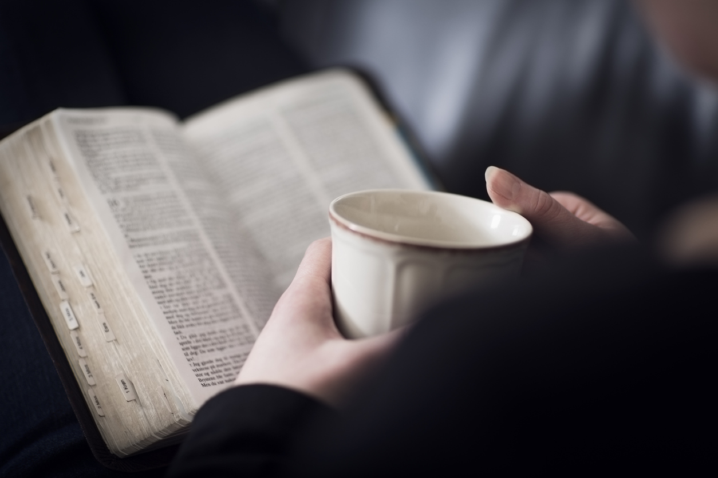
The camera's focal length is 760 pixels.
What's the distance from my viewpoint to the white ceramic mug?
roughly 30.5 cm
Work out which of the spot at pixel (290, 318) and the spot at pixel (436, 325) is closer to the camera.
the spot at pixel (436, 325)
I need the actual distance from the white ceramic mug at pixel (415, 254) to the mug rim at pixel (428, 242), not the on-screen one.
roughly 0.7 cm
Is the spot at pixel (611, 362) nearer to the camera than the mug rim, or the other way round?
the spot at pixel (611, 362)
Find the real distance, not the image one, between the spot at pixel (290, 318) and the spot at pixel (419, 361).
roughly 9.1 cm
What's the z-distance of the spot at pixel (419, 361) from the camera?
roughly 26.4 cm
Now find how far the spot at pixel (611, 362) is from the spot at pixel (436, 325).
roughly 6.0 cm
